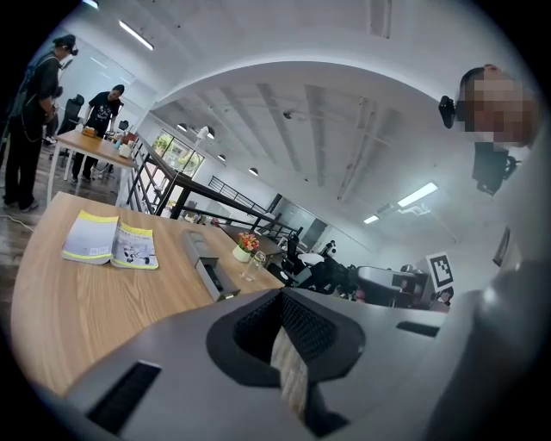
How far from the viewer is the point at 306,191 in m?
5.788

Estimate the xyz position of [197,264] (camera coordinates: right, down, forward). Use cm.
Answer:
(-36.2, 18.9, 52.1)

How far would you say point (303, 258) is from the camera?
8.806ft

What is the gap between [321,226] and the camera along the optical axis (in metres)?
5.890

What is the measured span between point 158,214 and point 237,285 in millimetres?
849

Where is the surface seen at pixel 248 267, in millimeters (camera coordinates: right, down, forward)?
(-168, 253, 712)

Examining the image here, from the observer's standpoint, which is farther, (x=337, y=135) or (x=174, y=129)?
(x=174, y=129)

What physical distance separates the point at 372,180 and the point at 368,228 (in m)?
2.705

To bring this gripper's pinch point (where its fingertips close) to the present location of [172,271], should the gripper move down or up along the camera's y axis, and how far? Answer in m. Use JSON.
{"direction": "down", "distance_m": 0.140}

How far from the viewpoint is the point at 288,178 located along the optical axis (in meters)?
5.906

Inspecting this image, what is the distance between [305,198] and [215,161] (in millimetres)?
5256

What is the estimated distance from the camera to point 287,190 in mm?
5949

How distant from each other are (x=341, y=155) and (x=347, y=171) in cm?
59.1

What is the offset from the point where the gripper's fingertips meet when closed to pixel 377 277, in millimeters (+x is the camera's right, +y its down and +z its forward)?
(147, 32, 55)

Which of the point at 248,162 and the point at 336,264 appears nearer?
the point at 336,264

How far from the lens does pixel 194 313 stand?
61mm

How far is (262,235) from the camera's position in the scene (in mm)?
2044

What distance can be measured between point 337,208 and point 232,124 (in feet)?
18.342

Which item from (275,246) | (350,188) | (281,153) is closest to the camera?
(275,246)

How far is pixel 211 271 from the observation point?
0.562m

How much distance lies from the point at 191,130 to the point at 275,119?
4.222 meters

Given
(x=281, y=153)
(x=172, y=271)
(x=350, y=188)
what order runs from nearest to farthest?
(x=172, y=271) → (x=350, y=188) → (x=281, y=153)

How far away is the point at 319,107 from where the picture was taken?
210.5 cm

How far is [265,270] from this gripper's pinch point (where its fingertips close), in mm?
909

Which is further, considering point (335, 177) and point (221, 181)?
point (221, 181)

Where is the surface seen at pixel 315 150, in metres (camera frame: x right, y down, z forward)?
(1.104, -2.138, 3.446)

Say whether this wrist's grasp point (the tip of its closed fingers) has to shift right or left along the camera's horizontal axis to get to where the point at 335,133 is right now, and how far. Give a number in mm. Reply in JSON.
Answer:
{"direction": "right", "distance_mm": 1355}
